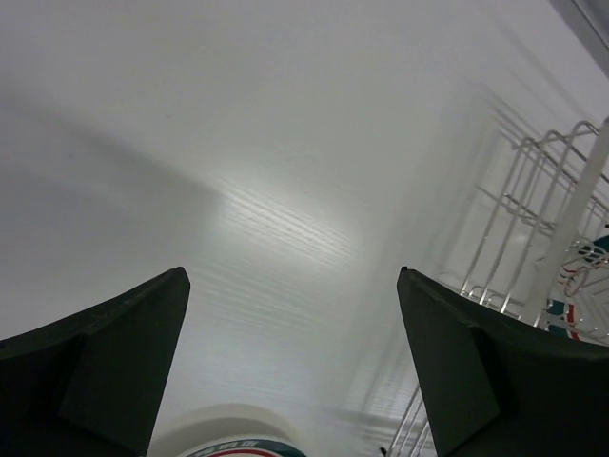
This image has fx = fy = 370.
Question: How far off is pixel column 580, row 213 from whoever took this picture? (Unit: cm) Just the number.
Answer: 29.2

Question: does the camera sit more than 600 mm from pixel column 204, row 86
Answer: no

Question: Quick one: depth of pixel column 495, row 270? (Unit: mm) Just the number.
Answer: 414

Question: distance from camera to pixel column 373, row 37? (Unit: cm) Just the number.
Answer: 30.8

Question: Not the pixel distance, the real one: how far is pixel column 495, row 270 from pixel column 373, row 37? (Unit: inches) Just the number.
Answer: 11.0

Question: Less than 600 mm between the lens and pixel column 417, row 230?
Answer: yes

